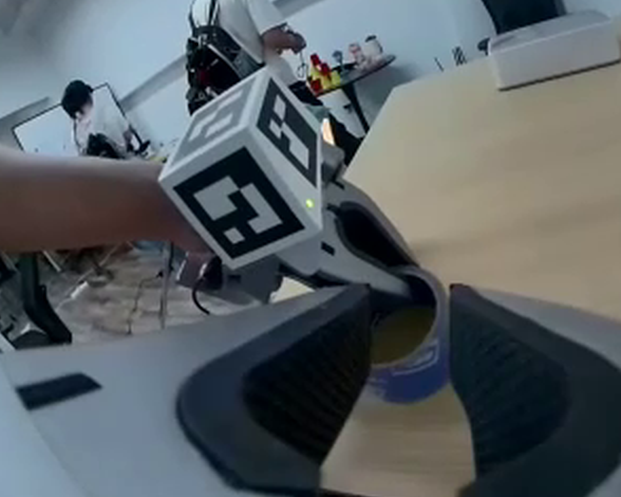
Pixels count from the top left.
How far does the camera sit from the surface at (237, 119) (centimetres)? 15.6 cm
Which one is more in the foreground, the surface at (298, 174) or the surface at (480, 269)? The surface at (298, 174)
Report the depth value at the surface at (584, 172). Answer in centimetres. 25.1 cm
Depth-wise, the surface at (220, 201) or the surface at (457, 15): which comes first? The surface at (220, 201)
